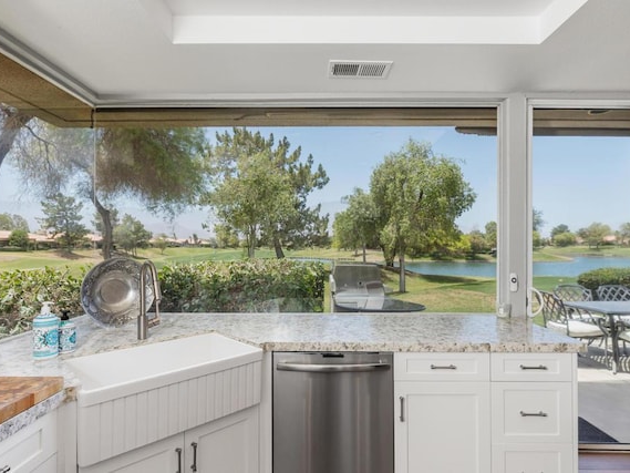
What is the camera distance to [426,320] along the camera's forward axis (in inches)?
96.3

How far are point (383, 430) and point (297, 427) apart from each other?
16.0 inches

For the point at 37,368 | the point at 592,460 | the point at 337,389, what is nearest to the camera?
the point at 37,368

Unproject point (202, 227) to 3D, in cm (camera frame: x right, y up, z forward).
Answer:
(-74, 6, 265)

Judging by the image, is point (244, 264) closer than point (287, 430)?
No

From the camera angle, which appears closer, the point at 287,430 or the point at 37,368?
the point at 37,368

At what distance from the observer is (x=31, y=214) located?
6.75ft

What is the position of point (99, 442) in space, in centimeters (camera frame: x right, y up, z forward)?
(-75, -72, 142)

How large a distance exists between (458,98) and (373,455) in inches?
82.7

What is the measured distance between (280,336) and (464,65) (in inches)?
67.2

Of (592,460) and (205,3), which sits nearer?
(205,3)

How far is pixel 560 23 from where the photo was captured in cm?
172

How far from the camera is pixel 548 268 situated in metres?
2.57

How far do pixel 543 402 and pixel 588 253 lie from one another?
46.0 inches

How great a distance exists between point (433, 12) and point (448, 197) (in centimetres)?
112

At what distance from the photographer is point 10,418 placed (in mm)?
1173

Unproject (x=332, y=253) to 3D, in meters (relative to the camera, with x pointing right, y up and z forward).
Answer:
(0.12, -0.11, 2.65)

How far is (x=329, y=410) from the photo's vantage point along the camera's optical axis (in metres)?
1.90

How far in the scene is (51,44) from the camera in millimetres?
1915

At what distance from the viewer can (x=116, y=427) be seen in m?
1.46

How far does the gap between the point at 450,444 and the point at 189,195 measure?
6.77 ft

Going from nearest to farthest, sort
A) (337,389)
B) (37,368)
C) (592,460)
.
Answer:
(37,368)
(337,389)
(592,460)

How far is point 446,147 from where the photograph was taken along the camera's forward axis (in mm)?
2610
